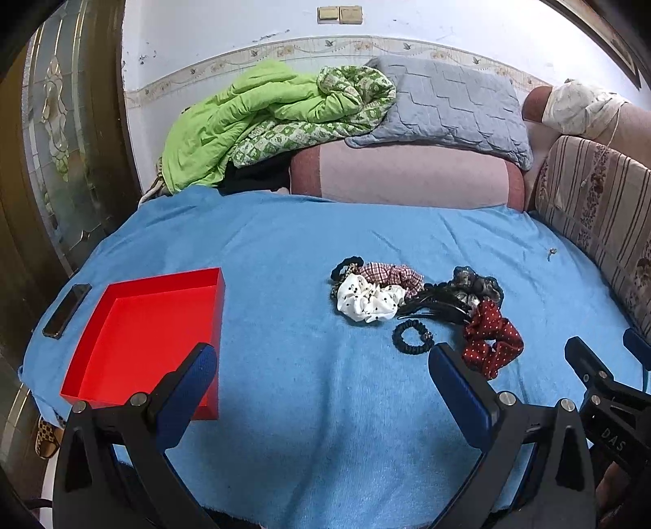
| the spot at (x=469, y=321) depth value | 275 millimetres |
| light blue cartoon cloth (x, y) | no light blue cartoon cloth in view |
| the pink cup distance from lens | not in this picture |
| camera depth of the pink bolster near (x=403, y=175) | 662 millimetres |
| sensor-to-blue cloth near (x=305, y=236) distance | 501 millimetres |
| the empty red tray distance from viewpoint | 266 millimetres |
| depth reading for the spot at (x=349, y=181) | 693 millimetres |
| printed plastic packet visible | N |
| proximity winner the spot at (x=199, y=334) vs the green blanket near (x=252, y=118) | the spot at (x=199, y=334) |
